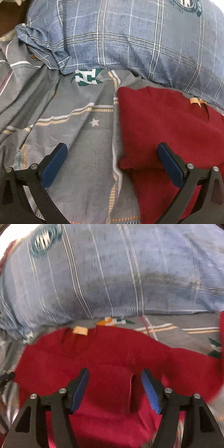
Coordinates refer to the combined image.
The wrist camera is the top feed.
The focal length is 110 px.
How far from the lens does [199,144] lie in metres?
0.117

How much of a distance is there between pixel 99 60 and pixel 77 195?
289 millimetres

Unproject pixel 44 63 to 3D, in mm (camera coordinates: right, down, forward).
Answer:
(-171, -123, 209)

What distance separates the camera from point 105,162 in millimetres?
134

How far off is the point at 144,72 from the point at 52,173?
29.4 cm

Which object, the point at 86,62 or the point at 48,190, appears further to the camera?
the point at 86,62

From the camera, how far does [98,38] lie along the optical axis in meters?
0.218

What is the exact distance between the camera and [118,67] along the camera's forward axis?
268 mm

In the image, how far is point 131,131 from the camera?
139 millimetres

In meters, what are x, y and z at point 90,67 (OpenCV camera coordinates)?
(-0.060, -0.127, 0.278)

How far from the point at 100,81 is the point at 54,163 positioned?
0.218 m

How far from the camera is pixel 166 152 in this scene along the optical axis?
0.085 m

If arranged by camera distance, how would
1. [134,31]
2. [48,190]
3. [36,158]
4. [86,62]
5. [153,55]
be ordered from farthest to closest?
1. [86,62]
2. [153,55]
3. [134,31]
4. [36,158]
5. [48,190]

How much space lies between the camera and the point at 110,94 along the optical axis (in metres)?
0.223

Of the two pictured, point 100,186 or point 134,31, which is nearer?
point 100,186

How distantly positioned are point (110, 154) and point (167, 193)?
0.319ft

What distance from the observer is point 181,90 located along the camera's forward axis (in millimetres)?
284
